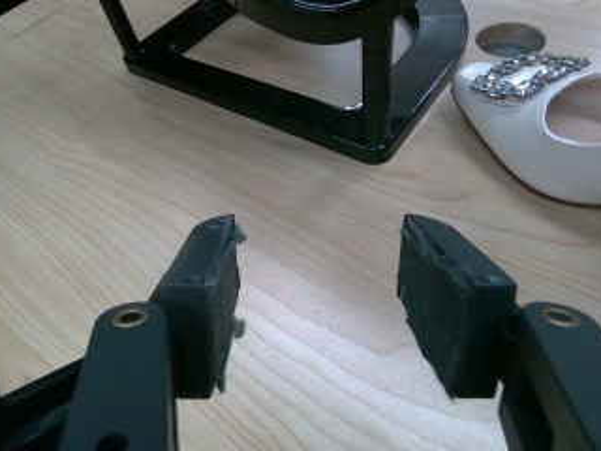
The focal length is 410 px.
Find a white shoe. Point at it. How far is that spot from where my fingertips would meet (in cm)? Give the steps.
Where the fingertips would meet: at (318, 248), depth ≈ 11.2 cm
White shoe: at (568, 145), depth ≈ 19.6 cm
Ahead = object depth - fingertip depth = 19.6 - 11.2 = 8.4 cm
Right of the fingertips ≈ 12.8 cm
Down from the fingertips ≈ -4.5 cm
Distance = sqrt(ahead^2 + right^2 + down^2) = sqrt(8.4^2 + 12.8^2 + (-4.5)^2) = 16.0 cm
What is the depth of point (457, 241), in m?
0.086
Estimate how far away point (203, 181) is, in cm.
27.8
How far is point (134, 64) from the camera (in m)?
0.363
